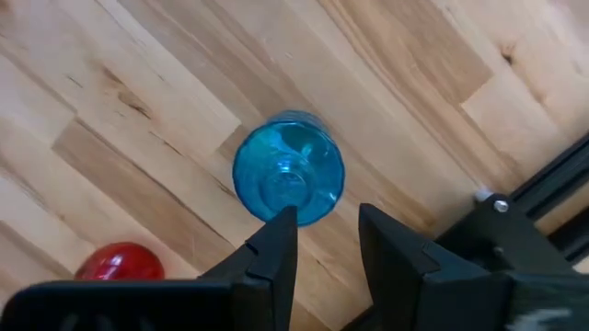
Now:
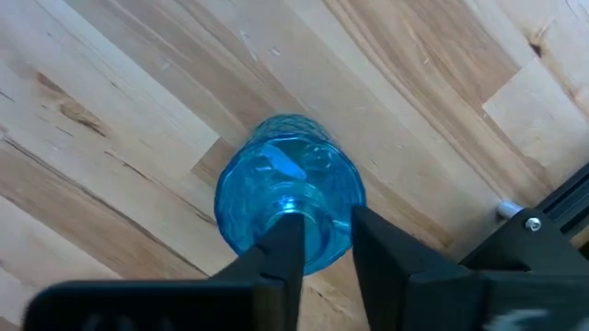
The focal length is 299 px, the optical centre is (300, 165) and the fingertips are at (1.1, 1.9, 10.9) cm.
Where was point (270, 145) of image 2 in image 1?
[275, 128]
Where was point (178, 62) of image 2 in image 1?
[212, 62]
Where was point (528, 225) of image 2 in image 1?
[496, 207]
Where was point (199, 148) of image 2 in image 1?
[224, 132]
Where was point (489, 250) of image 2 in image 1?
[463, 229]
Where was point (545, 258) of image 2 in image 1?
[512, 238]
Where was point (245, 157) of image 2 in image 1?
[256, 137]
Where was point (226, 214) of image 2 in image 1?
[241, 181]
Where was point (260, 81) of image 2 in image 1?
[277, 80]
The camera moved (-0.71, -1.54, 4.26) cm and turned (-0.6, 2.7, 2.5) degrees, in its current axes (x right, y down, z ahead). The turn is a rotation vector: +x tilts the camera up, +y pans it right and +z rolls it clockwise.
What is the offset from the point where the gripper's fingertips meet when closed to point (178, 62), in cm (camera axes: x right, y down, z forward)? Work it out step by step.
Same point in image 1: (212, 62)
Lens distortion: small
With the camera's turn undone = (212, 62) rotated by (0.6, -2.7, -2.5) degrees = (192, 61)
Disparity in x = 192 - 178 = 14 px
Pixels from centre = 192 - 300 = -108 px
Depth = (focal length * move right - pixels from centre * move ahead) / disparity = (299 * (-0.71) - (-108) * 4.26) / 14 = (-212.29 - (-460.08)) / 14 = 247.79 / 14 = 17.7 cm
Right of the camera = (x - centre x) * depth / focal length = (178 - 300) * 17.7 / 299 = -7.2 cm
Down from the camera = (y - centre y) * depth / focal length = (62 - 165) * 17.7 / 299 = -6.1 cm
From the fingertips = (right, down, depth) - fingertips = (-7.2, -6.1, 17.7) - (1.1, 1.9, 10.9) = (-8.3, -8.0, 6.8) cm
If I closed now, would that point be between the fingertips? no
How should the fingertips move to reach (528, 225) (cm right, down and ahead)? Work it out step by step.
Same point in image 1: (496, 207)
Lens distortion: small
With the camera's turn undone = (496, 207) rotated by (0.6, -2.7, -2.5) degrees = (478, 195)
Disparity in x = 478 - 528 = -50 px
Pixels from centre = 478 - 300 = 178 px
Depth = (focal length * move right - pixels from centre * move ahead) / disparity = (299 * (-0.71) - 178 * 4.26) / (-50) = (-212.29 - 758.28) / (-50) = -970.57 / (-50) = 19.4 cm
Right of the camera ~ 15.0 cm
Down from the camera ~ 4.0 cm
From the fingertips = (right, down, depth) - fingertips = (15.0, 4.0, 19.4) - (1.1, 1.9, 10.9) = (13.9, 2.1, 8.5) cm
If I closed now, would that point be between the fingertips? no
